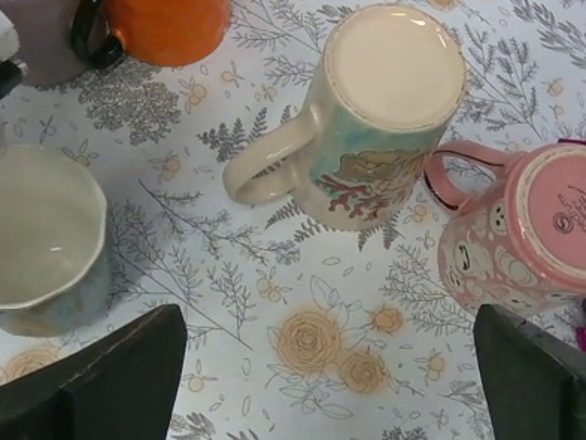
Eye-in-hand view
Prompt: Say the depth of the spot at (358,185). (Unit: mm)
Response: 341 mm

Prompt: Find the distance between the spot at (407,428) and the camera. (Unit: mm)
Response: 374 mm

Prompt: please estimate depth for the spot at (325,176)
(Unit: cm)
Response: 35.0 cm

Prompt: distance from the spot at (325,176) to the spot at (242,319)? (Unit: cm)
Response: 11.2 cm

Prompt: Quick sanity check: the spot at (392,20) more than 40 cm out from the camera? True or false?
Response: false

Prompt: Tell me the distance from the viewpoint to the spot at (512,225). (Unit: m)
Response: 0.299 m

